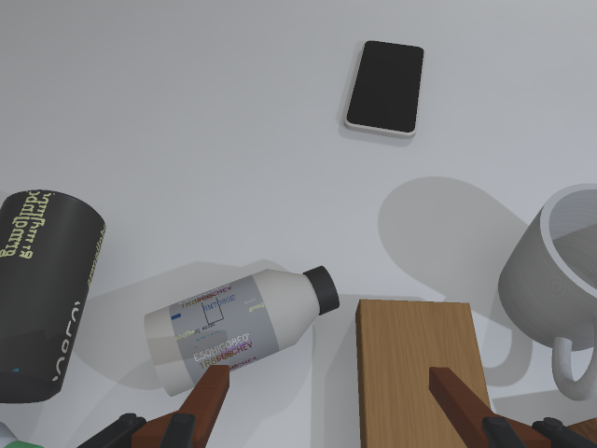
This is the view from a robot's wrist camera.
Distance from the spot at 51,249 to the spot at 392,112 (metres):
0.307
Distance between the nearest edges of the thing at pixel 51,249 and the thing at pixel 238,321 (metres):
0.045
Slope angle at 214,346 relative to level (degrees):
39
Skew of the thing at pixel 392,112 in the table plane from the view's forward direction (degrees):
13
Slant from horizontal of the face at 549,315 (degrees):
85
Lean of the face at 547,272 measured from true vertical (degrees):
2
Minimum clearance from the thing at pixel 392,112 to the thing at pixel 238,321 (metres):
0.165
